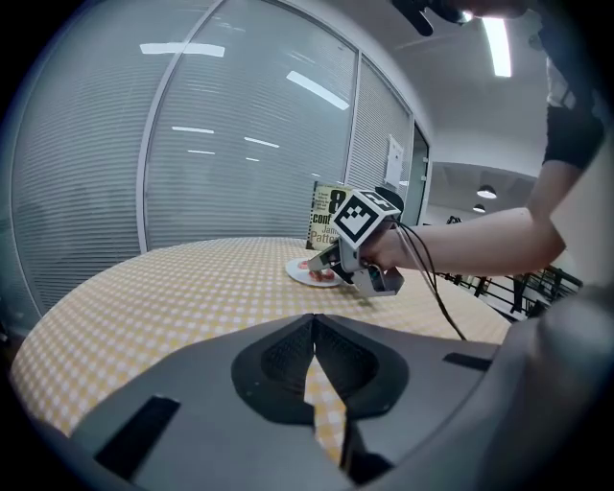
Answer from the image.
Between the surface at (360,139) and the surface at (435,180), the nearer to the camera turns out to be the surface at (360,139).
In camera coordinates, the surface at (359,286) has a depth of 23 centimetres.
Of the surface at (243,188) and the surface at (283,186), the lower depth value goes to the surface at (243,188).
In terms of distance to the camera, between the surface at (225,132) and the surface at (409,224) the larger belongs to the surface at (409,224).
